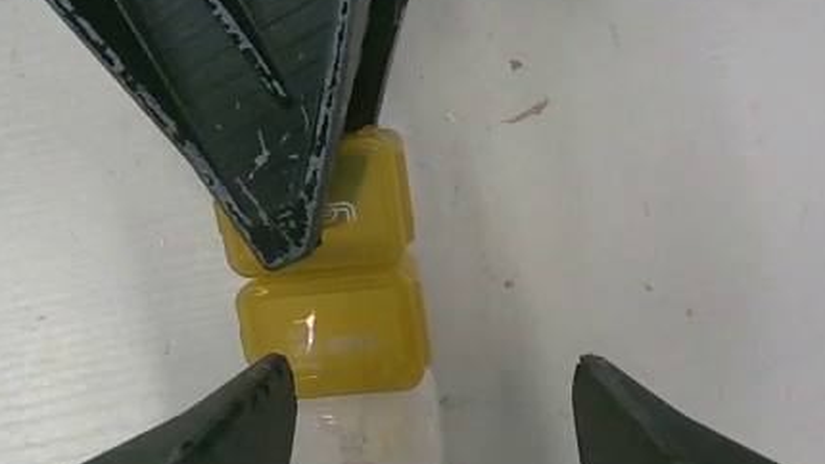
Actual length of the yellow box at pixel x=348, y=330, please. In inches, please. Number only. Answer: 1.6
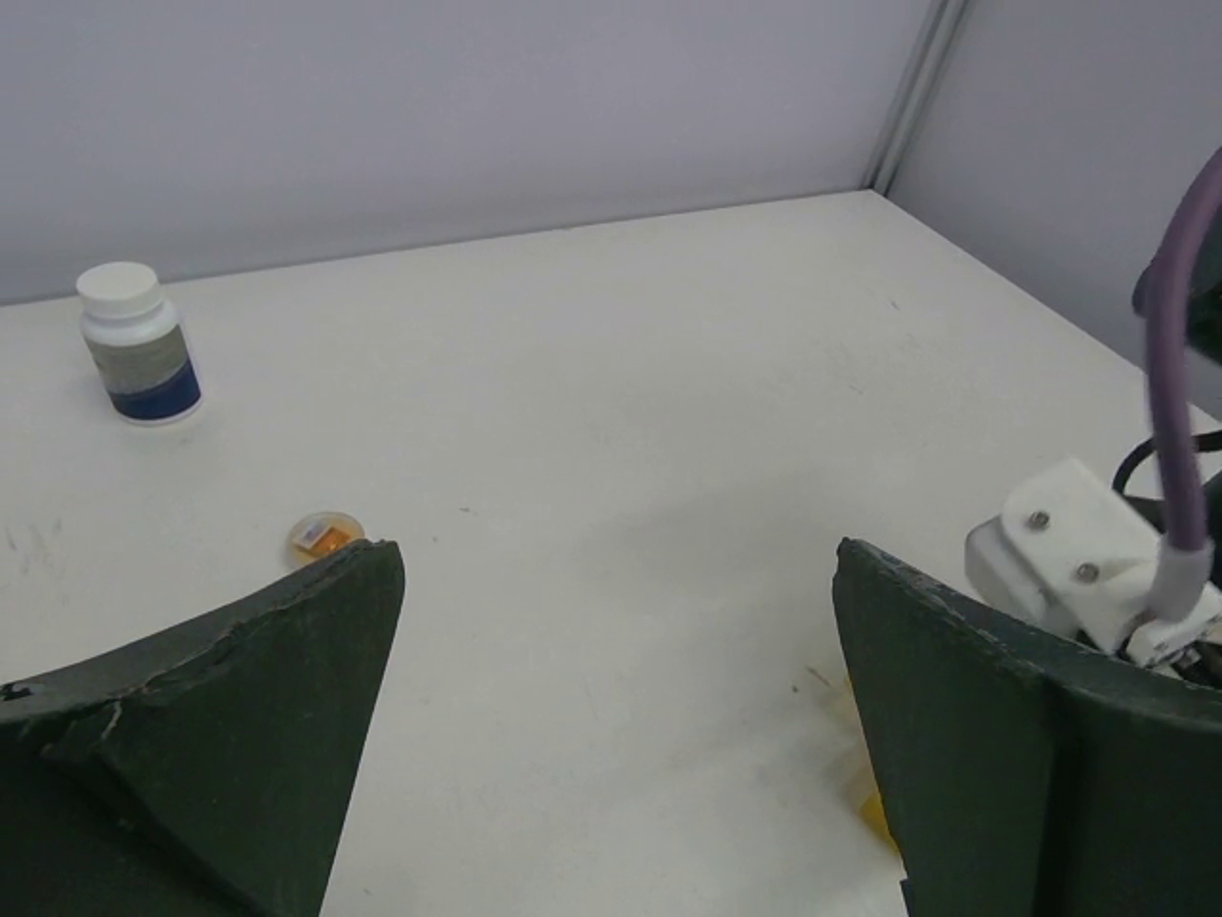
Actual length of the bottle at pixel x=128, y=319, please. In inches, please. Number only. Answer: 3.7
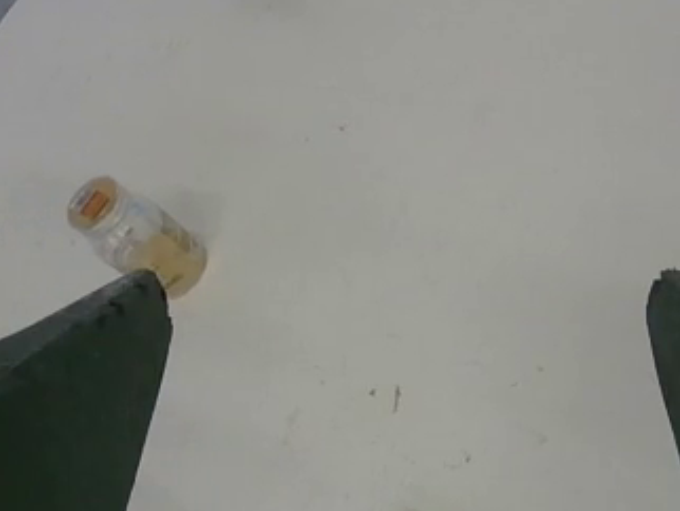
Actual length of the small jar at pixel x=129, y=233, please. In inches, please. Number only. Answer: 4.0
